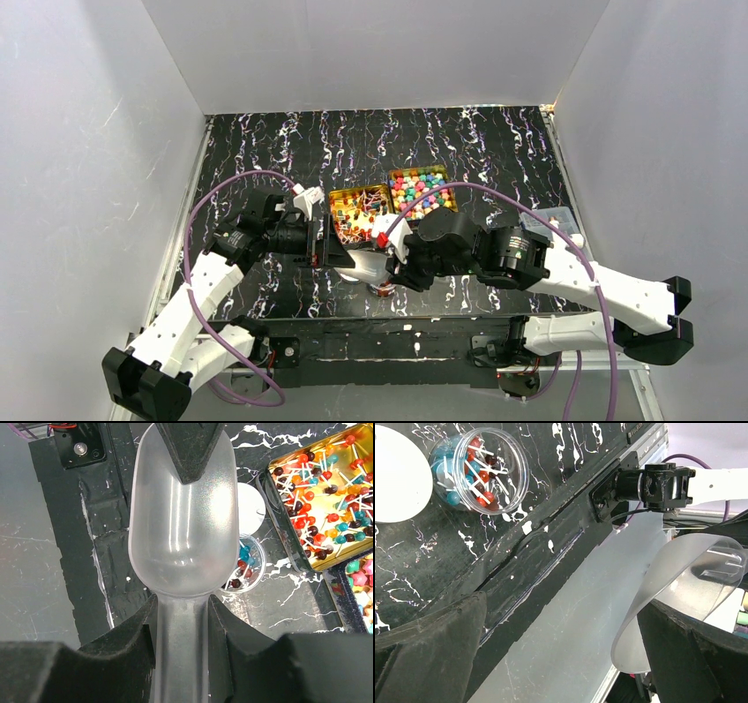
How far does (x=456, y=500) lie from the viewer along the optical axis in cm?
27.0

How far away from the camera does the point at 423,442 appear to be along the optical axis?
251mm

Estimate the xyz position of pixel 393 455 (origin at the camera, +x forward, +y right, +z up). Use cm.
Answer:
(22.5, -15.1, 9.6)

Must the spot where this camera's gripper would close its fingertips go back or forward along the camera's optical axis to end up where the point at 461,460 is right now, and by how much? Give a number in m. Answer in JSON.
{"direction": "forward", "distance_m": 0.074}

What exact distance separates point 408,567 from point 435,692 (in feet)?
0.69

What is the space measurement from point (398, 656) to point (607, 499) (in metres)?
0.49

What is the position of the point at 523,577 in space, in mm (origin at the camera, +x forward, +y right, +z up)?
(395, -59, -23)

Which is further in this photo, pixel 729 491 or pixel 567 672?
pixel 567 672

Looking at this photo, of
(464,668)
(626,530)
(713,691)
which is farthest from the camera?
(626,530)

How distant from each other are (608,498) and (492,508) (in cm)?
27.8

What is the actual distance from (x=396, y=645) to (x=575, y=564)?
1.388 feet

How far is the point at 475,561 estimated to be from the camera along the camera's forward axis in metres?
0.33

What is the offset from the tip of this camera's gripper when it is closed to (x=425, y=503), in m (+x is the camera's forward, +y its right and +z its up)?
(0.103, -0.135, 0.079)

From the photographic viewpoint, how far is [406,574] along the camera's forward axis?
0.26 meters

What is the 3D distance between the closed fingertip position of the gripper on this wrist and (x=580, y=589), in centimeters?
37.4

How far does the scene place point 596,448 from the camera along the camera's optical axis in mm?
469

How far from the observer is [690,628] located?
0.287 ft

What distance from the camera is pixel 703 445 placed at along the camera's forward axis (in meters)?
0.66

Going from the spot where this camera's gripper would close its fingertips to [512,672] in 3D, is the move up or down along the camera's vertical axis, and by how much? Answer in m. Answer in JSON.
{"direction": "down", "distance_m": 0.160}

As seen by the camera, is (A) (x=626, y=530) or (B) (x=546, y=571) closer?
(B) (x=546, y=571)

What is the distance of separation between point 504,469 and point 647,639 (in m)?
0.28

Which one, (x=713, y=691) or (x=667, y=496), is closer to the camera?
(x=713, y=691)

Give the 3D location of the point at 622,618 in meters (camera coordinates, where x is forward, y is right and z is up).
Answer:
(0.716, 0.174, -0.157)

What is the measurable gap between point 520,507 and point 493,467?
2.83 inches

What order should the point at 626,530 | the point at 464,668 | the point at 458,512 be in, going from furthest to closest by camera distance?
1. the point at 626,530
2. the point at 458,512
3. the point at 464,668

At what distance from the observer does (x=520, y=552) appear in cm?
38.3

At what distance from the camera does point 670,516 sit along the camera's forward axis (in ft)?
2.68
